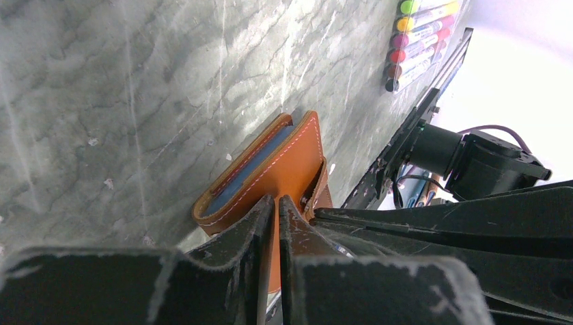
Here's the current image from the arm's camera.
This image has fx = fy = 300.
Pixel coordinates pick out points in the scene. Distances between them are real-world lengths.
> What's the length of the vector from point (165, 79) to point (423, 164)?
about 38.4 cm
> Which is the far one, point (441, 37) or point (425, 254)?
point (441, 37)
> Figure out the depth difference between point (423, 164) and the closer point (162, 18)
about 31.6 cm
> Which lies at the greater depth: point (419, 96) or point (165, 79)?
point (419, 96)
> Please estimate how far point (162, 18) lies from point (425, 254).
about 14.6 cm
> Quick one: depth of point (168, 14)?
about 8.8 cm
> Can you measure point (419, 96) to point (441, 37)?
about 10.4 cm
